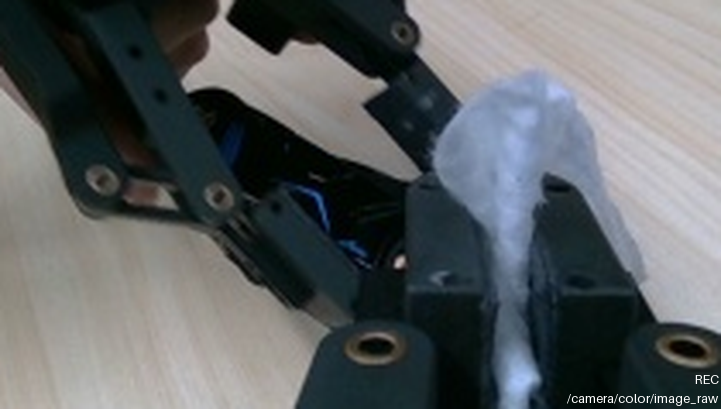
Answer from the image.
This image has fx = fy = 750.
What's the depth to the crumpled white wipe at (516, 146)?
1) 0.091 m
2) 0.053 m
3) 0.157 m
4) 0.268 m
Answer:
1)
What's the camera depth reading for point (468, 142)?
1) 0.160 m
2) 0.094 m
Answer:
2)
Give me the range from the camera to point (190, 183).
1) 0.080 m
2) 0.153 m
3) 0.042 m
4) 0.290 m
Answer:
2)
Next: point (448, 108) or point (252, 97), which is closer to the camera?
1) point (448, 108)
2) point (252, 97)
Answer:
1)
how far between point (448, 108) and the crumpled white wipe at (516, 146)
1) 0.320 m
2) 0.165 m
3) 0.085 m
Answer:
3)
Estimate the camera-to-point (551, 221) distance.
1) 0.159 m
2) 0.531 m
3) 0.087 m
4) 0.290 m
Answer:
3)
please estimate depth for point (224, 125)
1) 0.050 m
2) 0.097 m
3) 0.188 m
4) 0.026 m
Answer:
3)
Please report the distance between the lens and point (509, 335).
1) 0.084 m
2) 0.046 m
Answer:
1)
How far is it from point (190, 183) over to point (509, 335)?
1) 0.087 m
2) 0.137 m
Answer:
1)
